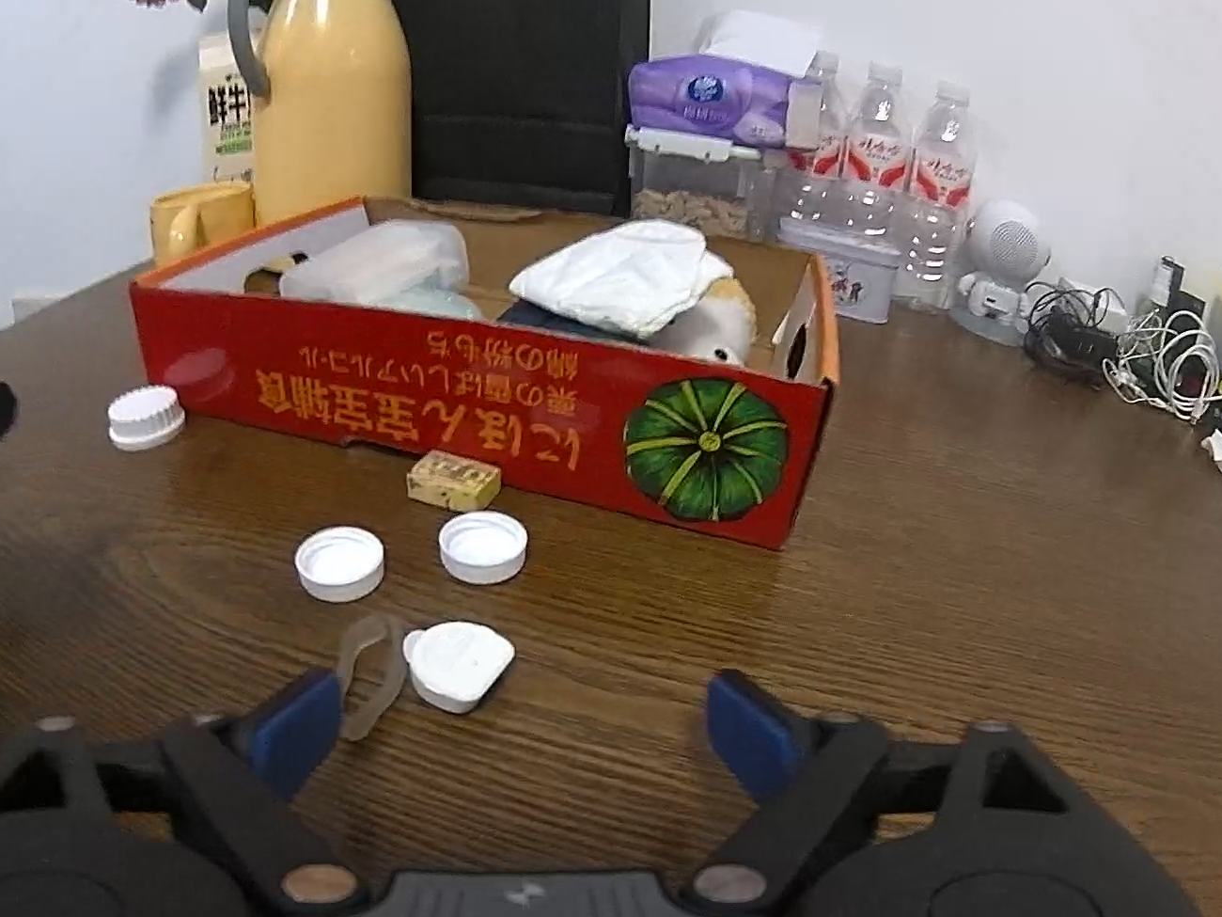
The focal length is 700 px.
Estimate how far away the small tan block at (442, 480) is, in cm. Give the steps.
Actual size ≈ 3.6 cm
Opposite edges: (408, 472), (497, 494)
Size in the image = sqrt((497 - 408)^2 + (494 - 472)^2) = 92 px
Distance = focal length * actual size / size in the image = 700 * 3.6 / 92 = 27.4 cm
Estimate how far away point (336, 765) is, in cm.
17.4
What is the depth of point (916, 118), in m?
0.500
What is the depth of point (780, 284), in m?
0.405
